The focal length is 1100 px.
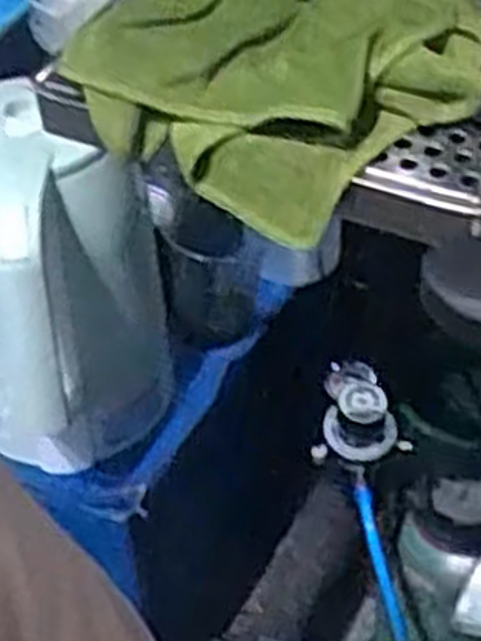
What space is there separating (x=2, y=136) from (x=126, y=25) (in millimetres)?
264

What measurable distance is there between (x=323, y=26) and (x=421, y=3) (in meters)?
0.052

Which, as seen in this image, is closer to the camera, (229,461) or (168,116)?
(168,116)

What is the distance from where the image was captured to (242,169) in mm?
487

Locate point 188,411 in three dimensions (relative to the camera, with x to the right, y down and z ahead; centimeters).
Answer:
(-4.3, 7.4, 91.5)

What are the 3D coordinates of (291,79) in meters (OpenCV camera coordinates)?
(0.023, -0.108, 0.485)

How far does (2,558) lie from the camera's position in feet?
0.769

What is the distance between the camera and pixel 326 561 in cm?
102.4

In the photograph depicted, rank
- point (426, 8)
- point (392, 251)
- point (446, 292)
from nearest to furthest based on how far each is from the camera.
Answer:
point (446, 292) < point (426, 8) < point (392, 251)

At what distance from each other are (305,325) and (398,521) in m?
0.184

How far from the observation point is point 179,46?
19.32 inches

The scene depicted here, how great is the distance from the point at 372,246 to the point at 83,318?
0.251m

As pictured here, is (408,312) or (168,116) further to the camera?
(408,312)

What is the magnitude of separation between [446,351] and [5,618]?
704 mm

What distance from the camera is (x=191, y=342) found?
90.1cm

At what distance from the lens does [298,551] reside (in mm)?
1030

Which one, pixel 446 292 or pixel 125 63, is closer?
pixel 446 292

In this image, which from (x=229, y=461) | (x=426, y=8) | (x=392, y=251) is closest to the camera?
(x=426, y=8)

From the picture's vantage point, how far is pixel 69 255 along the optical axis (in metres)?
0.746

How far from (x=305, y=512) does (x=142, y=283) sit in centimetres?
29.4

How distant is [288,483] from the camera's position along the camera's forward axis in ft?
3.355

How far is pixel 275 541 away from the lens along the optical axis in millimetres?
1034

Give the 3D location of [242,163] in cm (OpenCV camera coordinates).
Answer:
(0.1, -7.0, 48.7)
